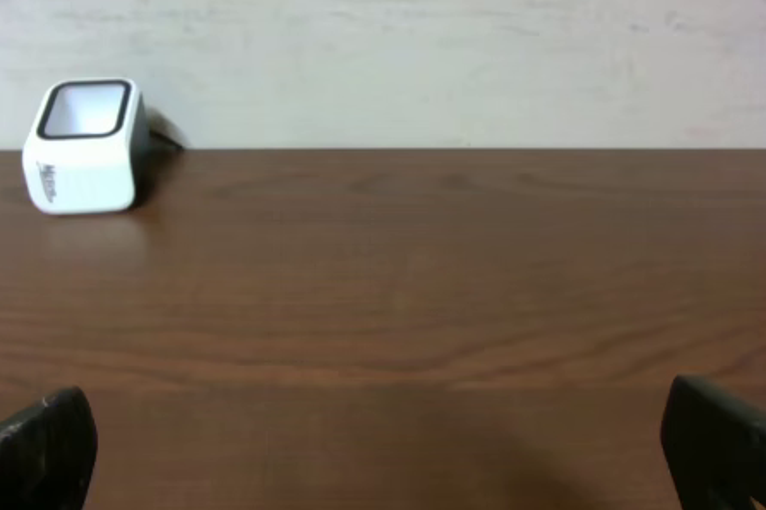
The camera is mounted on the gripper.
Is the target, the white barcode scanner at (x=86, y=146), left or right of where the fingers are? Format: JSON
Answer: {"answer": "left"}
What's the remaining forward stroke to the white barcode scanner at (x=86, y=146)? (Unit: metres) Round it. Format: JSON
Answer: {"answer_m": 0.37}
